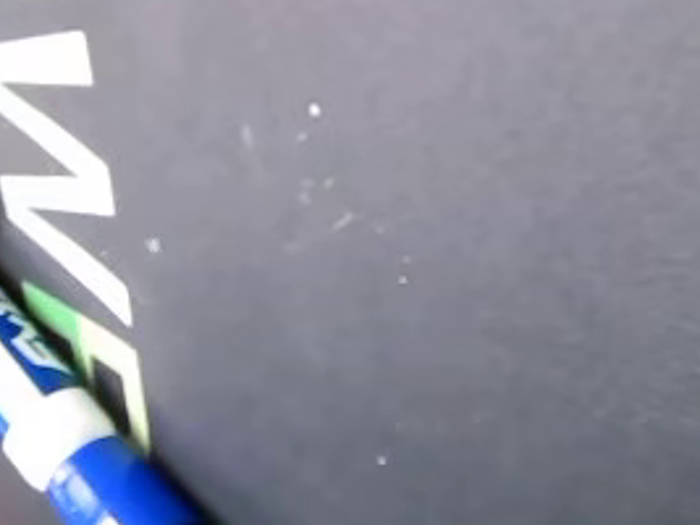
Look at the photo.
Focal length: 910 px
1. Report the point-to-point distance between the point at (281, 87) and the point at (494, 497). In centimeters, please.
about 5.5 cm
2. What depth would a depth sensor at the camera report for the point at (161, 140) (centimeters)?
about 13.1 cm
3. Is the point at (635, 27) in excess of 3.2 cm from the lens?
yes
4. Depth-wise, the point at (247, 505) or the point at (494, 497): which comes first?
the point at (494, 497)
5. How far away from the viewer does the point at (583, 316) sit (centimeters)?
about 9.0 cm
